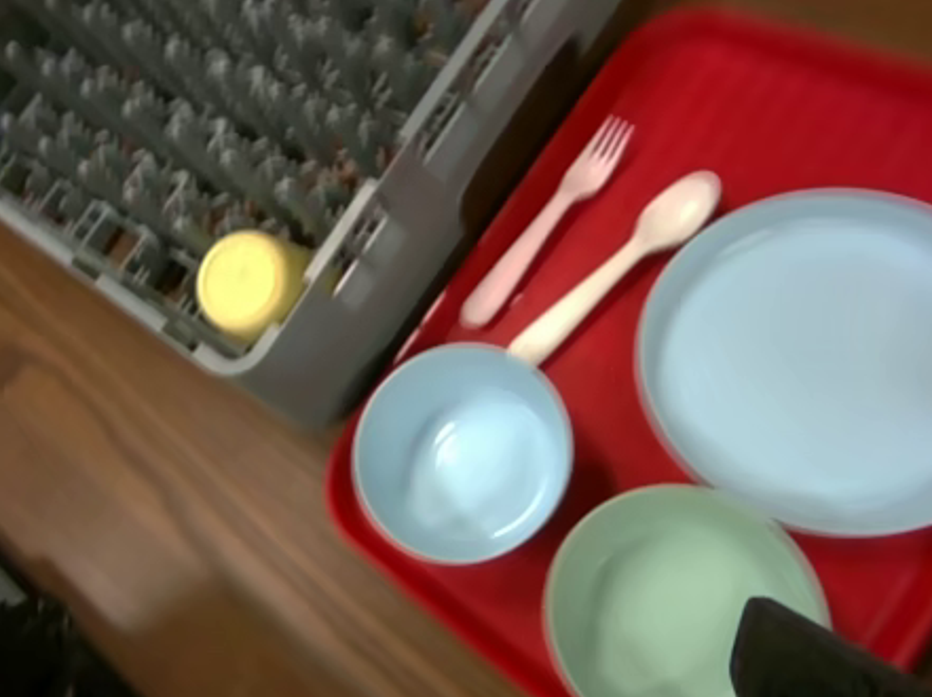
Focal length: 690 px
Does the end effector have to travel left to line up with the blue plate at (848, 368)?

No.

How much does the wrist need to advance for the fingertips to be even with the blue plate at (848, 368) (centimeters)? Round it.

26 cm.

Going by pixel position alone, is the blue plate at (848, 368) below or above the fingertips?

Above.

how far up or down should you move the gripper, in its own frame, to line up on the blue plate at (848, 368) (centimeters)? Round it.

7 cm down.

